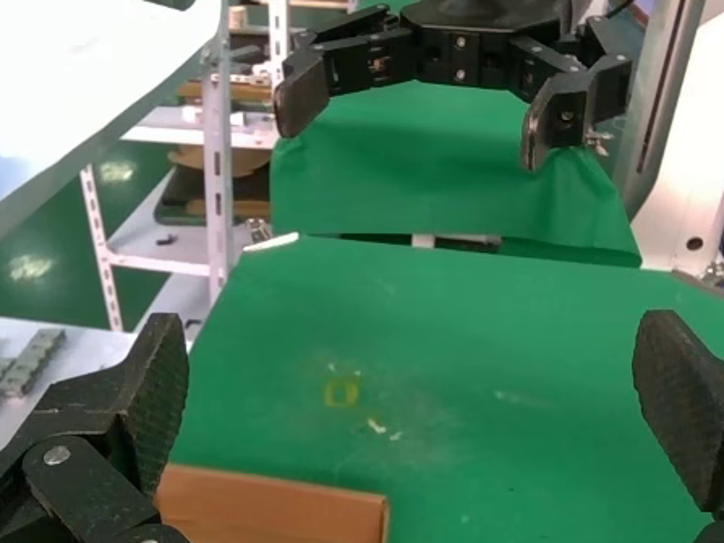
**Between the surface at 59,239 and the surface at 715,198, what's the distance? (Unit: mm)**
It's about 2096 mm.

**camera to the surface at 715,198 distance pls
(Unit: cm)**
It's roughly 188.7 cm from the lens.

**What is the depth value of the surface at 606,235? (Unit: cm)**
That's 133.4 cm.

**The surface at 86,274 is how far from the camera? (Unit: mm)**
The camera is 2306 mm from the surface at 86,274.

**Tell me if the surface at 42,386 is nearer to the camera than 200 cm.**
yep

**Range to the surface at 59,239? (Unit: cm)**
Roughly 247.4 cm.

